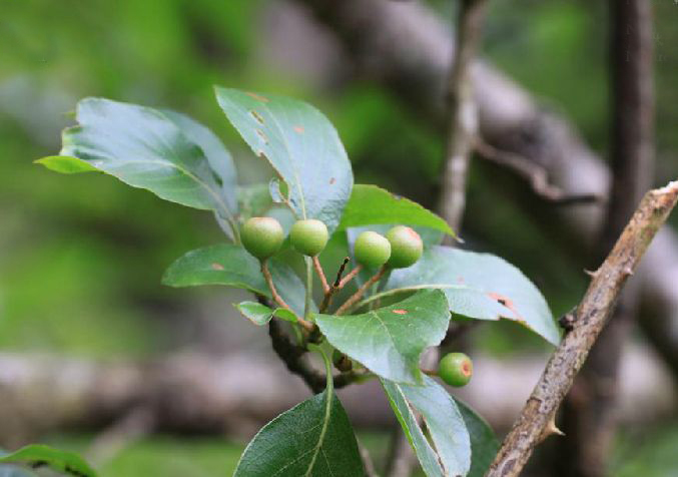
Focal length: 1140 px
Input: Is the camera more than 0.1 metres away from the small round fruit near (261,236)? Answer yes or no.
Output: yes
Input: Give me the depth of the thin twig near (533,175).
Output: 45 centimetres
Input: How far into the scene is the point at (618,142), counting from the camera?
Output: 50 centimetres
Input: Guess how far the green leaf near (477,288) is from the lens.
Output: 32 centimetres
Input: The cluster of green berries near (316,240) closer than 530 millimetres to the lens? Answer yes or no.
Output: yes
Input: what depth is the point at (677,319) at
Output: 63 centimetres
